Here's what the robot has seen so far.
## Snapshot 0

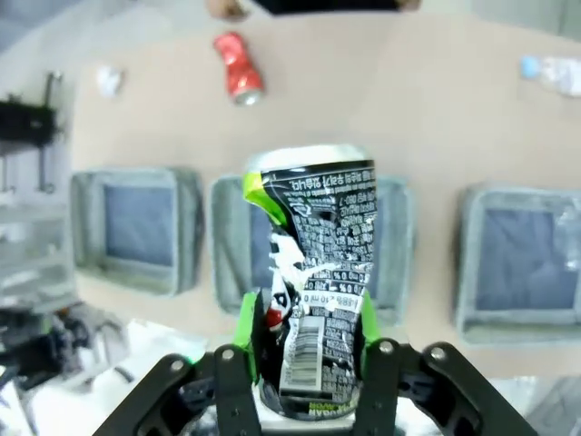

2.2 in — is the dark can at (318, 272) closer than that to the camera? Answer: No
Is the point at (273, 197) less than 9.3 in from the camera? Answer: Yes
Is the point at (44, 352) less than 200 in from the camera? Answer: Yes
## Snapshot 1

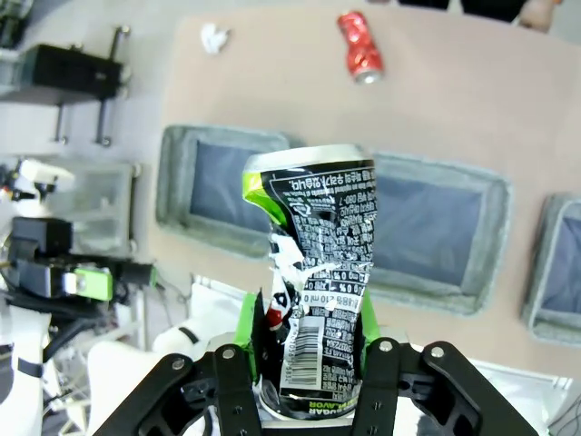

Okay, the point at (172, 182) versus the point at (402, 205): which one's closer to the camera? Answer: The point at (402, 205)
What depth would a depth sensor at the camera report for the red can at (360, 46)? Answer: Around 19.2 in
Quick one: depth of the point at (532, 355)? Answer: Around 18.0 in
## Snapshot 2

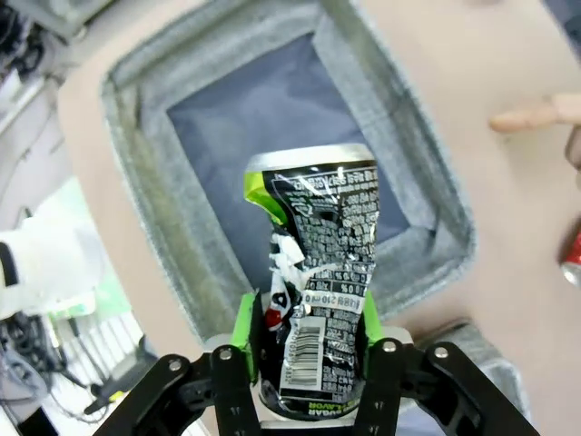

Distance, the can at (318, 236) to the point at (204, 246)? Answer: Around 8.5 in
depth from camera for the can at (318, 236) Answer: Around 4.3 in
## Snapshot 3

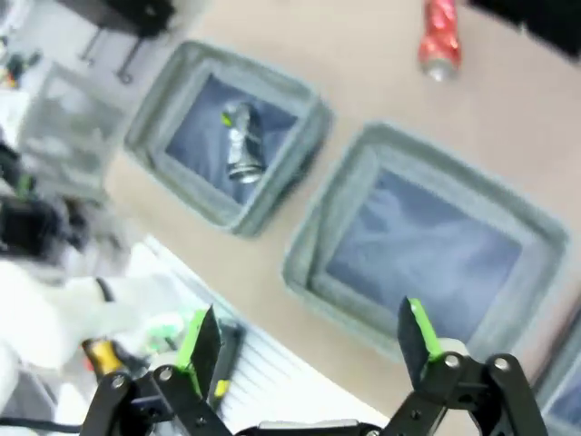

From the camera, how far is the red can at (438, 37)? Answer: Around 14.5 in
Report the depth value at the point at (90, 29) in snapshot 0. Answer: Around 68.4 in
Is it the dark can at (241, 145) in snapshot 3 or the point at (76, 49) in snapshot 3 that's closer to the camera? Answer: The dark can at (241, 145) in snapshot 3
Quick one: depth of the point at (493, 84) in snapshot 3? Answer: Around 14.8 in
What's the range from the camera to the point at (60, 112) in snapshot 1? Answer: Around 93.6 in
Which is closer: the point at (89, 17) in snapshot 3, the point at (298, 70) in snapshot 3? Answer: The point at (298, 70) in snapshot 3
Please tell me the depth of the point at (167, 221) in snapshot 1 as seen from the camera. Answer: Around 27.1 in
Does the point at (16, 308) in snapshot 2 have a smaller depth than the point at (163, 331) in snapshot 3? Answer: Yes
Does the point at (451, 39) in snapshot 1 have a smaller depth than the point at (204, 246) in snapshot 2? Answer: No
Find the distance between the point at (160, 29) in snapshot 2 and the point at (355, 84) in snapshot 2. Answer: Around 7.0 in
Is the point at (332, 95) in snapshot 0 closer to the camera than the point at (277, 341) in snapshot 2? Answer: No
